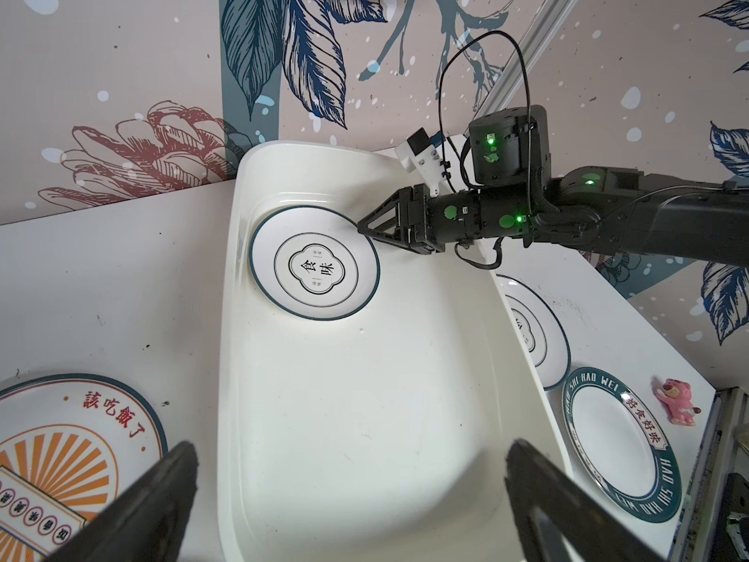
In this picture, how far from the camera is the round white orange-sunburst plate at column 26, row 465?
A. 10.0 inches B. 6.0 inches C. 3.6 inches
A.
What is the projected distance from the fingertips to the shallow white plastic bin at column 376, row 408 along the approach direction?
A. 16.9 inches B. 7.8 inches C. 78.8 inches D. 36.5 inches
B.
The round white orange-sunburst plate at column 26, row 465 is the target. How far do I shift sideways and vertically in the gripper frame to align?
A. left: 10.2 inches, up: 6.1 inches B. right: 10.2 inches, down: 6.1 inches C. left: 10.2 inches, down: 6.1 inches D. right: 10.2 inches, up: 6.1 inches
C.
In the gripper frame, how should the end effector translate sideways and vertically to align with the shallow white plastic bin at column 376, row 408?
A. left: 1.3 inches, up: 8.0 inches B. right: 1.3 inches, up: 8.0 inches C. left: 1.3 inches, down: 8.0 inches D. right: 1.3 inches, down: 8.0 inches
D.
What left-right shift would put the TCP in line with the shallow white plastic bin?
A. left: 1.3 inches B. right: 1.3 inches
B.
